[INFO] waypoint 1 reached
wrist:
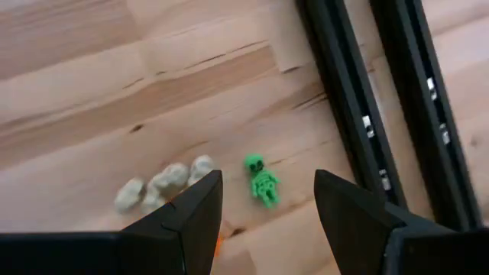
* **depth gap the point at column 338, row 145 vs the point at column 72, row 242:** 129 mm.
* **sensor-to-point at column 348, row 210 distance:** 77 mm.
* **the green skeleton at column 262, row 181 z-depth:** 150 mm.
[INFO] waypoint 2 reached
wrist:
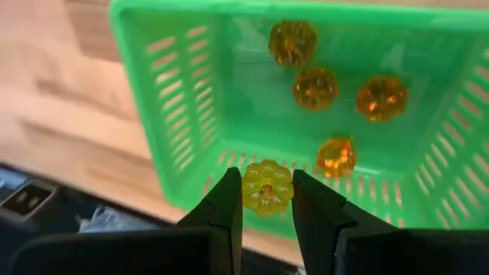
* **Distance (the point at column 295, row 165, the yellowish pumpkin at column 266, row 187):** 74 mm.
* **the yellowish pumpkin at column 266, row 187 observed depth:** 95 mm.
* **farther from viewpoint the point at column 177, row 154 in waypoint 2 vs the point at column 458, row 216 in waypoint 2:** The point at column 177, row 154 in waypoint 2.
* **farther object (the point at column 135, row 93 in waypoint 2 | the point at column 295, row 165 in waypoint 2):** The point at column 295, row 165 in waypoint 2.
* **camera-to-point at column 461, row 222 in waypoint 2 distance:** 105 mm.
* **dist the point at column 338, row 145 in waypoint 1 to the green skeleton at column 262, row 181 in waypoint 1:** 57 mm.
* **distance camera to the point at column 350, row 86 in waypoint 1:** 150 mm.
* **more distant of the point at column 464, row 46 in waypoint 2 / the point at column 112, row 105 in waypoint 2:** The point at column 112, row 105 in waypoint 2.
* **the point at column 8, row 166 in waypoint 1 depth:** 130 mm.
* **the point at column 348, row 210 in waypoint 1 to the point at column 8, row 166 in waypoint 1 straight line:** 167 mm.
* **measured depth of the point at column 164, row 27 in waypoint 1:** 142 mm.
